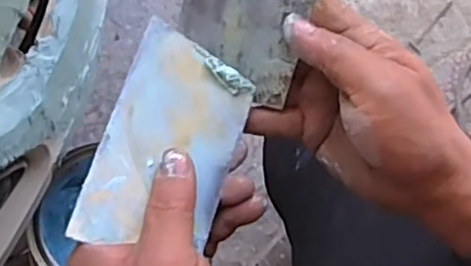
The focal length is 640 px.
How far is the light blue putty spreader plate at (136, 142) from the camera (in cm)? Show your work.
Opposite edges: (162, 19), (78, 242)
Actual span ≈ 13.6 cm
Apparent span = √((162 − 78)² + (242 − 19)²) = 238 px
Depth = focal length × actual span ÷ apparent span = 640 × 13.6 ÷ 238 = 36.6 cm
